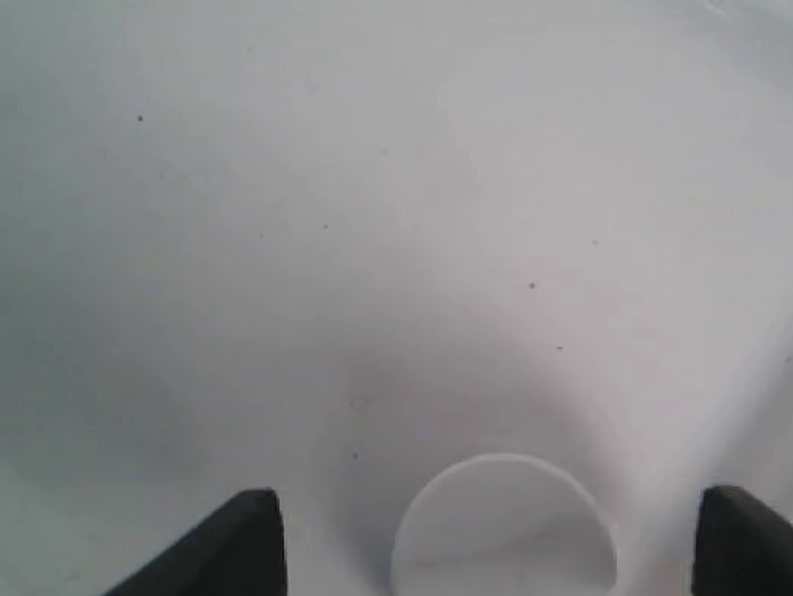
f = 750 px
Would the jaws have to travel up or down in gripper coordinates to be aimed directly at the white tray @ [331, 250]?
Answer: Up
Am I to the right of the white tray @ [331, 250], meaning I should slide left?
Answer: Yes
